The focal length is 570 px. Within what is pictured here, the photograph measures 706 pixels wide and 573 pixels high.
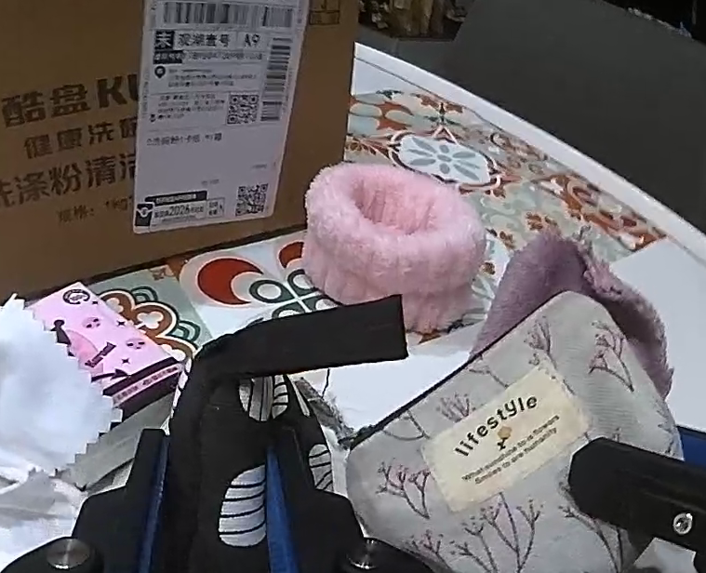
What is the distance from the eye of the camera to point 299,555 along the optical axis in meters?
0.08

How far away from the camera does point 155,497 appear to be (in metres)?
0.09

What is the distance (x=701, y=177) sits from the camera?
0.43 m

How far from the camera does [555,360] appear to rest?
175 mm

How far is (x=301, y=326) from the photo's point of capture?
3.88 inches

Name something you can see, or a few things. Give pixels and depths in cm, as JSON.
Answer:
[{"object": "cardboard box", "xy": [74, 116], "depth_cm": 19.3}, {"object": "white cloth", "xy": [9, 405], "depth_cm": 14.3}, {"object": "shipping label", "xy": [219, 88], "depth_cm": 22.5}, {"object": "black patterned pouch", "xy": [237, 507], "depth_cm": 9.9}, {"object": "small pink printed packet", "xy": [102, 349], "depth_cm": 17.6}]

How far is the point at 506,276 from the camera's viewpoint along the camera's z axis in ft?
0.71

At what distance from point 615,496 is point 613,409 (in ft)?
0.12

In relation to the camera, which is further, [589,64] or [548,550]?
[589,64]

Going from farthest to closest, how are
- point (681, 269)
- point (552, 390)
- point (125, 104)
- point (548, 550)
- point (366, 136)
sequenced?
point (366, 136), point (681, 269), point (125, 104), point (552, 390), point (548, 550)

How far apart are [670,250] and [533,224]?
0.372 feet

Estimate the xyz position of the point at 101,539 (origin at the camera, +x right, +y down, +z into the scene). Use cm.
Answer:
(-3.7, 4.0, 7.6)

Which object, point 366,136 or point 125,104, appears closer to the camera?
point 125,104

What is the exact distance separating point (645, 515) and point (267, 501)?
84 millimetres

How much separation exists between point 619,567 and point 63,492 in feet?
0.53

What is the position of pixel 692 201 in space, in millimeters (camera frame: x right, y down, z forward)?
(303, -73, 435)

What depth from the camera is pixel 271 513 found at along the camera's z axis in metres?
0.10

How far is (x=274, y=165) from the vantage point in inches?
10.45
